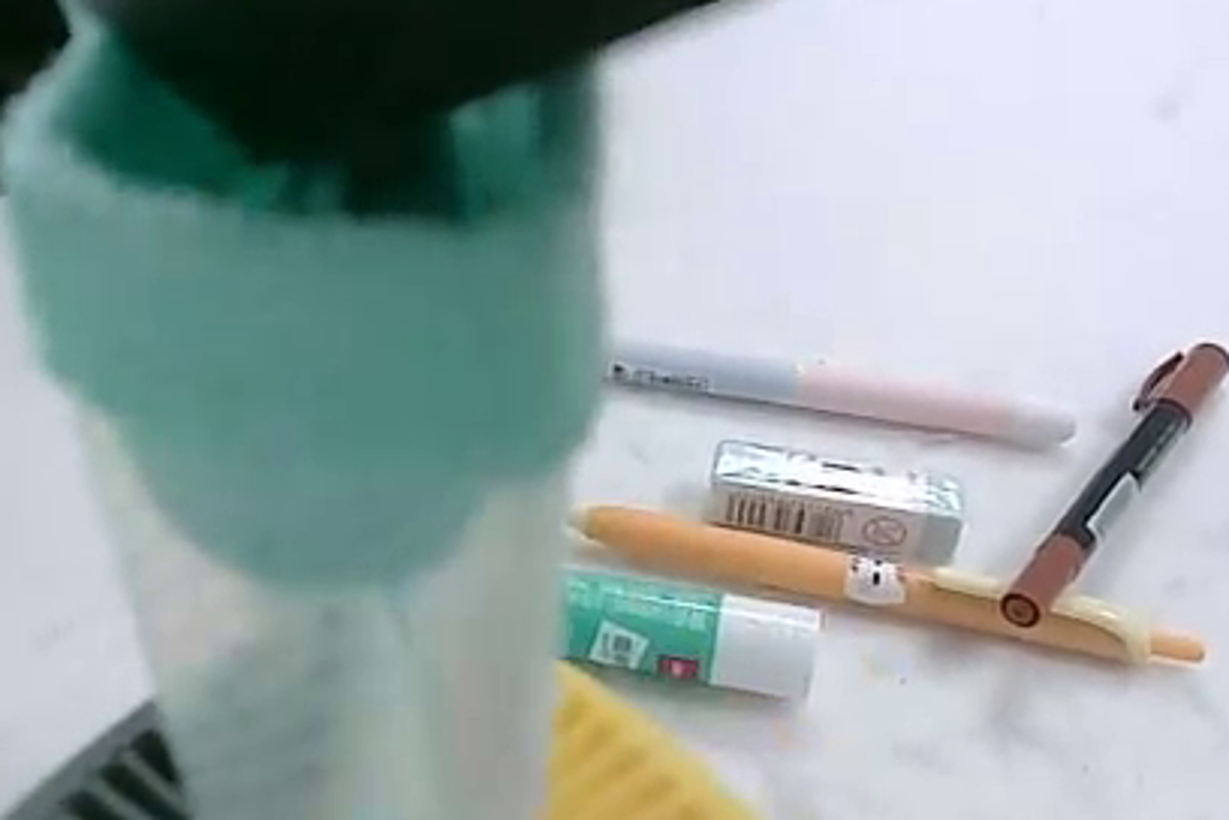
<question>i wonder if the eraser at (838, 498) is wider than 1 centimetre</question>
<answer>Yep</answer>
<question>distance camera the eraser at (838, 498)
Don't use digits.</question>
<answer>Thirty-three centimetres</answer>
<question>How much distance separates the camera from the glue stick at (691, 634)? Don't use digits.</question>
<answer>Thirty centimetres</answer>
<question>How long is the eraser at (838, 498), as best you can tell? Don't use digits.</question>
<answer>Six centimetres</answer>
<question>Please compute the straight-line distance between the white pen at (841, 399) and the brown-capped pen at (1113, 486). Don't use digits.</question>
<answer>Seven centimetres</answer>
